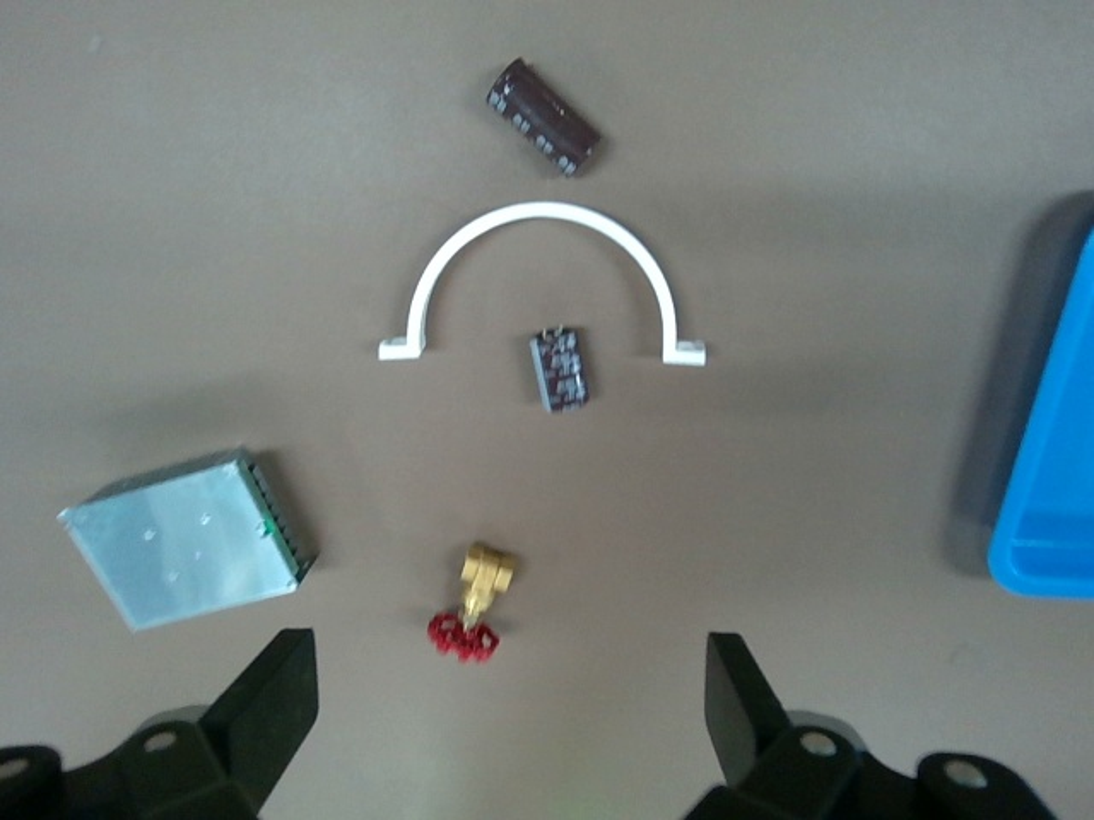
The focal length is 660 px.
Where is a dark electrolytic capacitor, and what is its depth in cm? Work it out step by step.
Position in the image: (522, 98)
Endpoints: (499, 76), (587, 159)
Apparent span = sqrt((587 - 499)^2 + (159 - 76)^2) = 121 px
Physical span ≈ 6.3 cm
Distance from the camera = focal length * physical span / apparent span = 660 * 6.3 / 121 = 34.4 cm
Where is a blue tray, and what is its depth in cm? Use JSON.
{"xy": [1043, 542], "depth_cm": 45.9}
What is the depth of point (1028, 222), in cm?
39.1
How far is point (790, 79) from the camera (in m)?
0.37
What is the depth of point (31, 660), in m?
0.52
